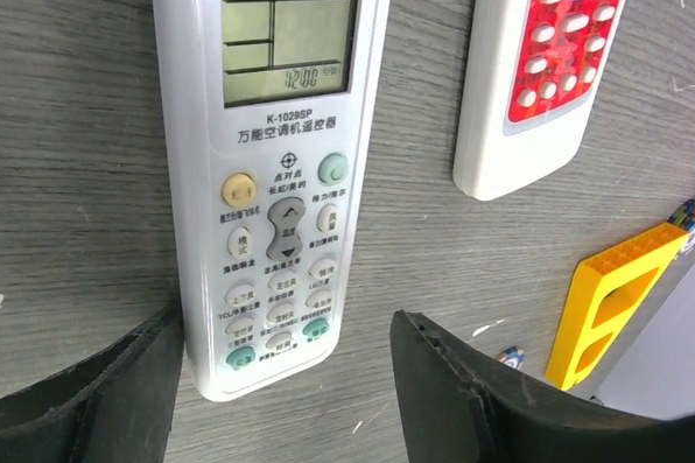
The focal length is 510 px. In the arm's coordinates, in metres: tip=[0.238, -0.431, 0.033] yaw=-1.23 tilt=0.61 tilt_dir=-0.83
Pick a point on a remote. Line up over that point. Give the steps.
Remote: at (545, 21)
Spot straight below the gripper: (292, 323)
Error right in the picture ~ 0.084 m
Error up in the picture ~ 0.074 m
Picture right, in the arm's axes = (cos(yaw), sin(yaw)) = (cos(-1.23), sin(-1.23)) = (0.334, -0.942)
Picture up, in the arm's axes = (-sin(yaw), cos(yaw)) = (0.942, 0.334)
Move = error right * picture right + error up * picture up = 0.084 * (0.334, -0.942) + 0.074 * (0.942, 0.334) = (0.098, -0.054) m
Target = tip + move = (0.238, -0.431) + (0.098, -0.054) = (0.336, -0.485) m
Length of the move = sqrt(0.098**2 + (-0.054)**2) = 0.112 m
Lined up already (within 0.02 m)? 0.112 >= 0.02, so no
